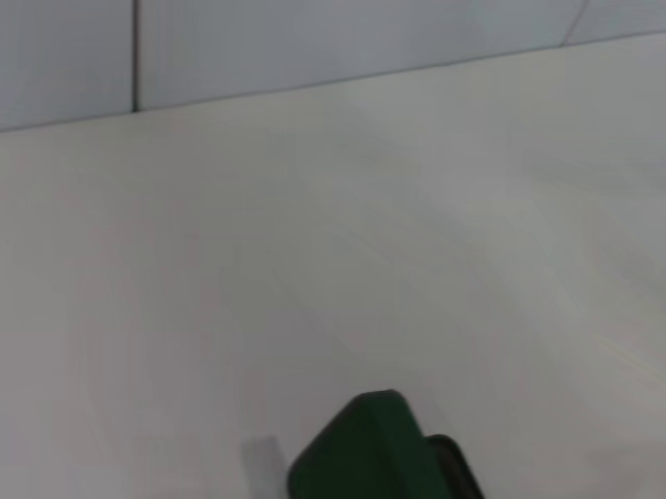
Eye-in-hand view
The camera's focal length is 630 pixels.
How much distance lies between point (272, 445) and point (91, 96), point to point? Answer in inches.
Approx. 9.9in

Who is nearer to the camera, point (560, 121) or point (650, 254)?
Point (650, 254)

How far off is point (154, 325) from whoever took this picture? Answer in inches.
Approx. 14.0in

Point (91, 96) — depth? Answer in inches.
Approx. 16.3in

Point (532, 199) vs point (242, 394), which is nearer the lens?
Point (242, 394)

Quick one: depth of point (272, 445)? Answer in inches.
Approx. 12.9in

